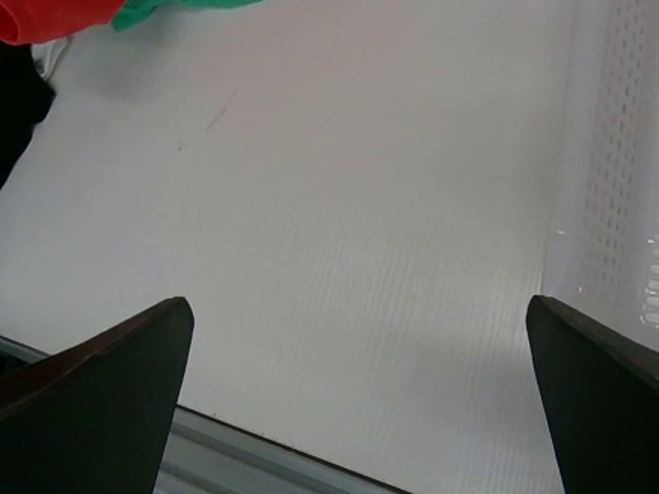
<question>From this vantage point, how far off is point (76, 274), in inches? Number only.</question>
<answer>21.3</answer>
<question>How far off is point (76, 38) from whoever took this picture, in inches? Number only.</question>
<answer>23.3</answer>
<question>What's the depth of point (444, 112) in this frame, in inches? Number only.</question>
<answer>16.2</answer>
<question>Estimate the distance from the camera to point (570, 67). Give it in inches. Number only.</question>
<answer>10.9</answer>
<question>dist point (570, 67) to point (585, 190), in inches? Number only.</question>
<answer>2.4</answer>
